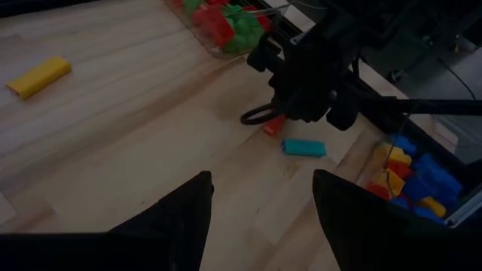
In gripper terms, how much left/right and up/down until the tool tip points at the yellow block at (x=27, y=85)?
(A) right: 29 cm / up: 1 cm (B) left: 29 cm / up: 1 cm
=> (B)
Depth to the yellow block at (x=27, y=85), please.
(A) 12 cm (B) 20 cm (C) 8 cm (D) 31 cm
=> (D)
